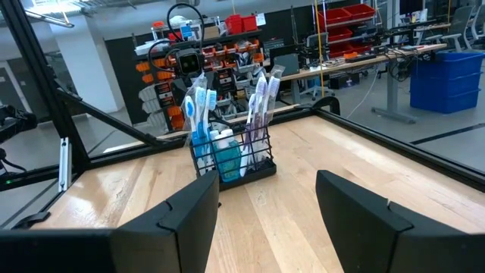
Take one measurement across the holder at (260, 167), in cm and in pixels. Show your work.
True span ≈ 15.1 cm
Edges: (195, 169), (271, 146)
Span in the image = √((271 - 195)² + (169 - 146)²) = 79 px
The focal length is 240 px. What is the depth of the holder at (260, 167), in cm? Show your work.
Distance from the camera = focal length × true span / span in the image = 240 × 15.1 / 79 = 45.9 cm
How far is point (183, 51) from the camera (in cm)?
57.1
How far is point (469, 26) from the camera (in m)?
3.783
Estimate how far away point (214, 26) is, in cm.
227.9
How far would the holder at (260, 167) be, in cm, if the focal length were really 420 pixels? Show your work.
Distance from the camera = focal length × true span / span in the image = 420 × 15.1 / 79 = 80.3 cm
